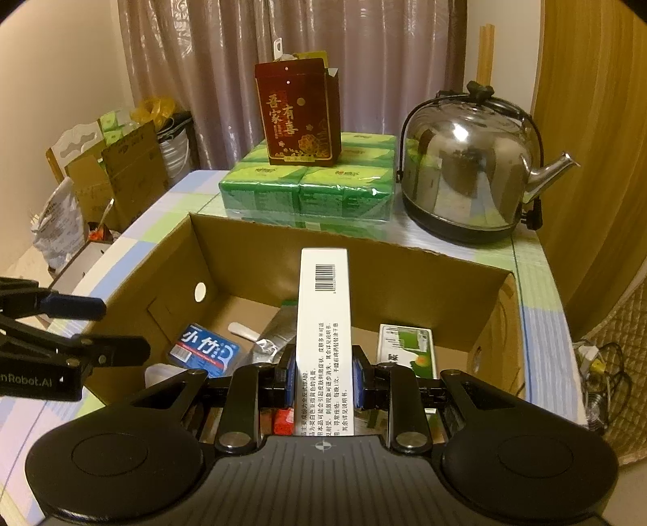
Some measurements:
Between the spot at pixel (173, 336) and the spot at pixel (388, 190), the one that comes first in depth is the spot at pixel (173, 336).
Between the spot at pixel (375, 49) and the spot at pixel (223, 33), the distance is 71.0 centimetres.
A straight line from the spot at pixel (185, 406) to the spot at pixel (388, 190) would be 38.4 centimetres long.
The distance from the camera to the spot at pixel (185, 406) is 6.6 centimetres.
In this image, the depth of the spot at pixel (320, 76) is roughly 33.7 centimetres.
